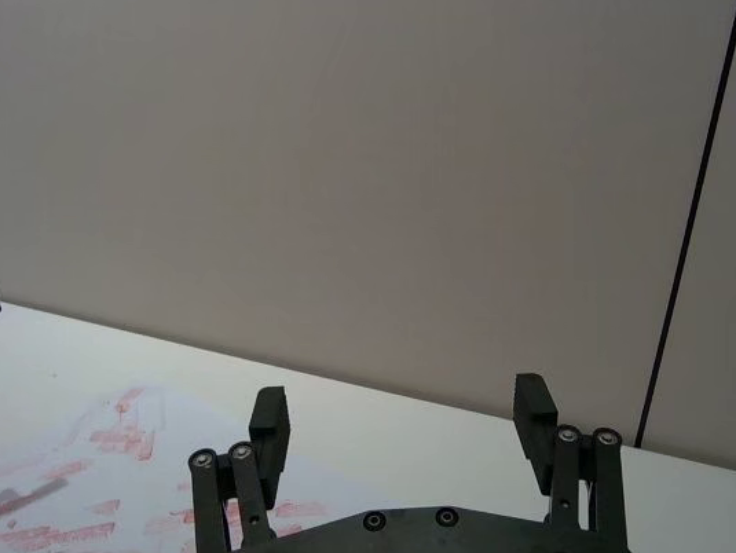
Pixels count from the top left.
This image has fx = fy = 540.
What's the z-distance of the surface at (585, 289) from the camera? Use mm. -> Estimated at 395 mm.
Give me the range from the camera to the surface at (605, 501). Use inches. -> About 4.9 in from the camera.
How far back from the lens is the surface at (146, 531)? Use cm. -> Depth: 36.2 cm.
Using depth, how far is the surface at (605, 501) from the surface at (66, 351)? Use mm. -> 548 mm or so.
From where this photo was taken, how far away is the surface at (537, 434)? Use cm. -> 14.9 cm from the camera.
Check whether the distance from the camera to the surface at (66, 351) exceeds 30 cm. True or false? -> True.
